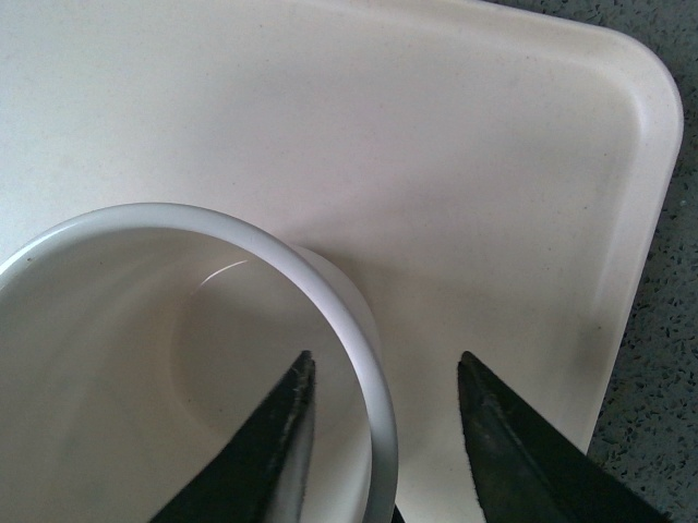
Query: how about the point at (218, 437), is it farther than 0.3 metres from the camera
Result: no
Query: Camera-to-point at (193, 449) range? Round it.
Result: about 0.15 metres
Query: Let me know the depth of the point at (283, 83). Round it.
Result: about 0.17 metres
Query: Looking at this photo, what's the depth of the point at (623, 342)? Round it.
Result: about 0.16 metres
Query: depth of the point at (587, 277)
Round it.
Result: about 0.16 metres
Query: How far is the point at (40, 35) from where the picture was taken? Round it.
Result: about 0.18 metres
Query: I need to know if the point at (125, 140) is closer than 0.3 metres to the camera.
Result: yes
